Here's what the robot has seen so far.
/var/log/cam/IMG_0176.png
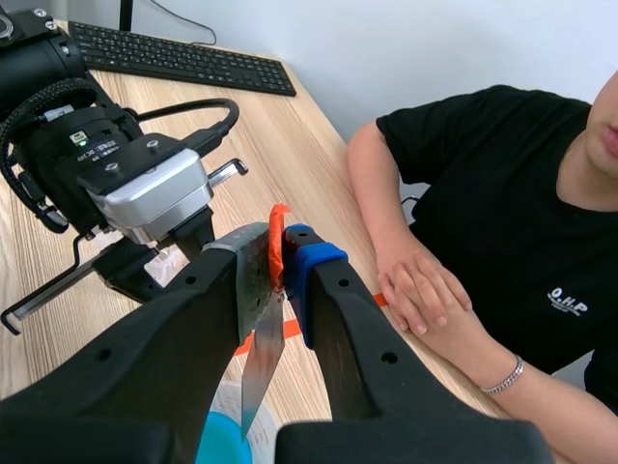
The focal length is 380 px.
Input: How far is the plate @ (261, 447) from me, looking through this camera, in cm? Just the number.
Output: 34.5
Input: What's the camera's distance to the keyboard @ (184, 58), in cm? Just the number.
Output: 71.5
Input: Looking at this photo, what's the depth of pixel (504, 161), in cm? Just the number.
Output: 57.0
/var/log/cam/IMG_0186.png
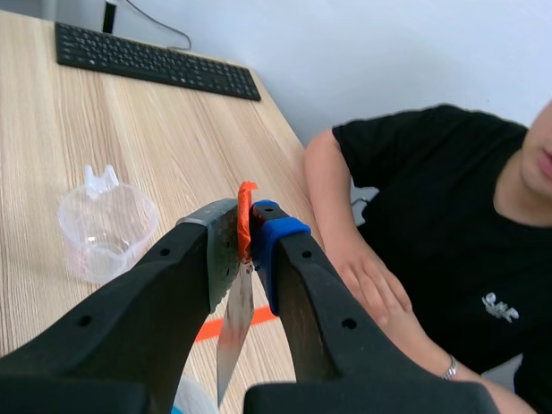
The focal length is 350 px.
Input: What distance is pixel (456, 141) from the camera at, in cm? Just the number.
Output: 56.9
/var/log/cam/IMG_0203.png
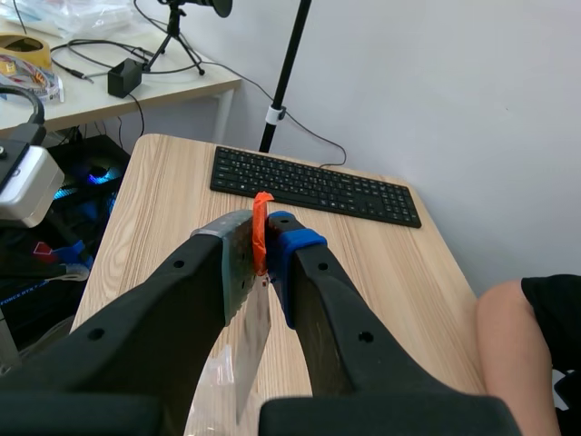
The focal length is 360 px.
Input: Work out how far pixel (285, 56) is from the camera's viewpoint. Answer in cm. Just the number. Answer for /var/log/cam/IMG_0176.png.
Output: 89.1
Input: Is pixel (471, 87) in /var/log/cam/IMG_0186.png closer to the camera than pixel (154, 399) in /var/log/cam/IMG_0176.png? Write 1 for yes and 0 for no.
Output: 0
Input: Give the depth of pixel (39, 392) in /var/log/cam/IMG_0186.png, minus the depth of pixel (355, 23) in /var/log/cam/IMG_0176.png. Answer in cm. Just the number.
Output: -75.9
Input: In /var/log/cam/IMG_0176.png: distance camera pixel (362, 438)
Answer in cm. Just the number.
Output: 4.3
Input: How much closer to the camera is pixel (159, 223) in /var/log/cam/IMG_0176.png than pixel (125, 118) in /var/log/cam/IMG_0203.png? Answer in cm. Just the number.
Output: 100.6
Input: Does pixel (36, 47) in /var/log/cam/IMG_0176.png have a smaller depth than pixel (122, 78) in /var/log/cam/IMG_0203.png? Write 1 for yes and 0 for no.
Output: 1
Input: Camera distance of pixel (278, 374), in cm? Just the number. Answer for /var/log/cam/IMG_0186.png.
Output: 41.8
